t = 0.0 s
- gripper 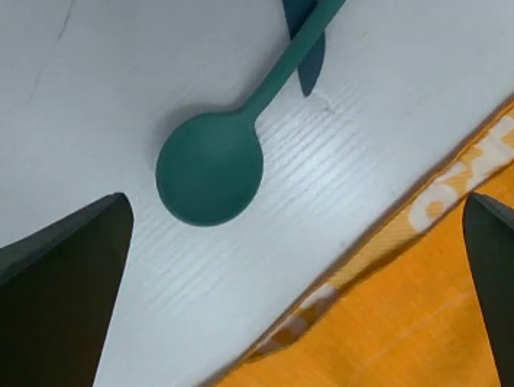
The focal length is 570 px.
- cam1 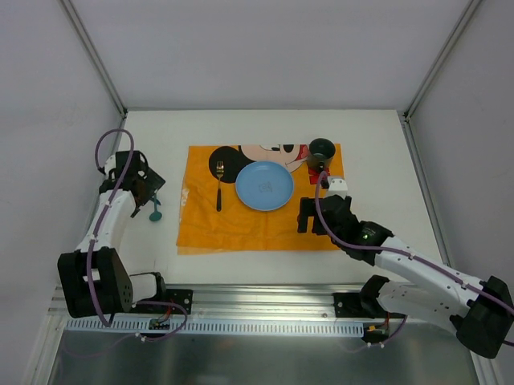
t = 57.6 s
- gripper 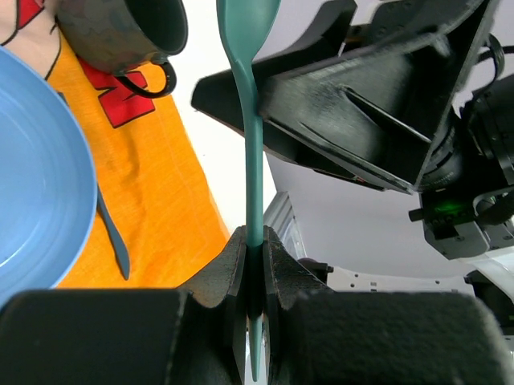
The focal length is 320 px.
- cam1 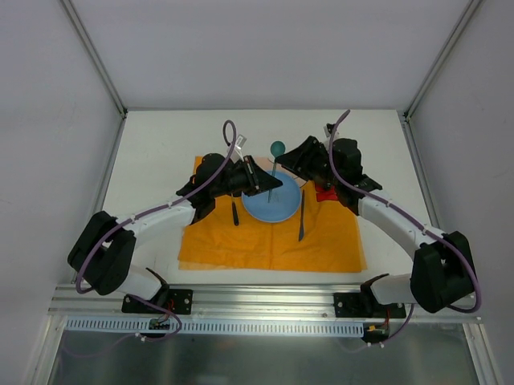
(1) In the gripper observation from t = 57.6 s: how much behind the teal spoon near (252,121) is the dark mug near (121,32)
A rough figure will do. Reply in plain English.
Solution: My estimate is 17 cm.
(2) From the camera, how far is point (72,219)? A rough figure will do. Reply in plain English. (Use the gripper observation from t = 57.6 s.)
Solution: Around 26 cm.
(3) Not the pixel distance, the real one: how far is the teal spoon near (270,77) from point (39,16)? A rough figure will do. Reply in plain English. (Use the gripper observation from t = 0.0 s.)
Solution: Estimated: 8 cm.
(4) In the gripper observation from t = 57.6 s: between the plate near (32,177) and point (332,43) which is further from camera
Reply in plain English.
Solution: It would be the plate near (32,177).
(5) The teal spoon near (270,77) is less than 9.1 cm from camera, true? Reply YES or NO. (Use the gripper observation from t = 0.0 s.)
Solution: NO
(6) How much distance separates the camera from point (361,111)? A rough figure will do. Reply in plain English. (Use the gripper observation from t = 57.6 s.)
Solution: I'd say 12 cm.
